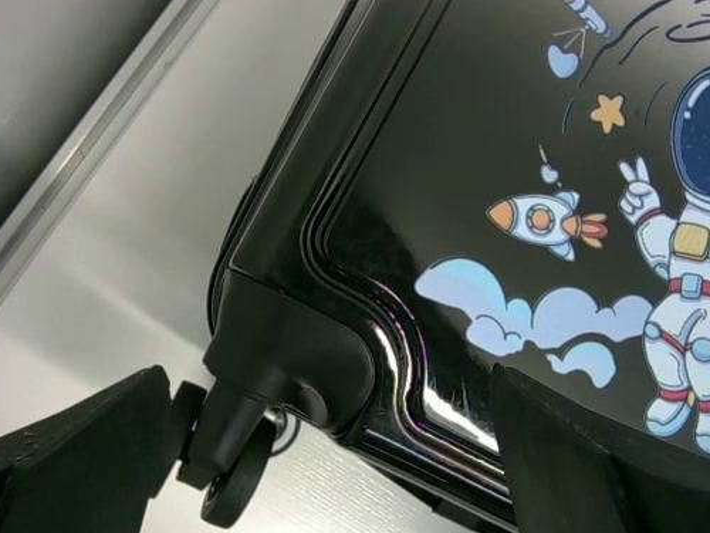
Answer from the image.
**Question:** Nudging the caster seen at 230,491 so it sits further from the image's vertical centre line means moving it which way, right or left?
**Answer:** left

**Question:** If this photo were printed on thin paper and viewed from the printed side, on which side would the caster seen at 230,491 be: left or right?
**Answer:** left

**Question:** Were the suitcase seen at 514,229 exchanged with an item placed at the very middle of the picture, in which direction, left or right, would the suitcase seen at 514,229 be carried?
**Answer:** left

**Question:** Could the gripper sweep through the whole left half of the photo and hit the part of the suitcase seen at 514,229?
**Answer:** no

